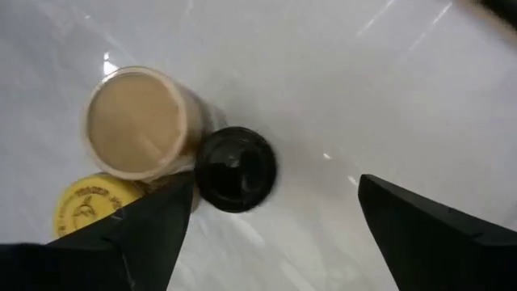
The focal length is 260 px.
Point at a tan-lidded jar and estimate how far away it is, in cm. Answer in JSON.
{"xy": [137, 121], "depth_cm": 13.3}
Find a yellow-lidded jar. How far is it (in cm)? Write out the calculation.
Pixel: (85, 205)
Endpoints: (53, 216), (129, 181)
Size in pixels = √((129 − 53)² + (216 − 181)²) = 84 px
Actual size ≈ 4.5 cm
Depth = focal length × actual size ÷ size in pixels = 260 × 4.5 ÷ 84 = 13.9 cm
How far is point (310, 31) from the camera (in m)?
0.236
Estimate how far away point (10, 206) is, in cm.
26.5
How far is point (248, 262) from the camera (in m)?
0.237
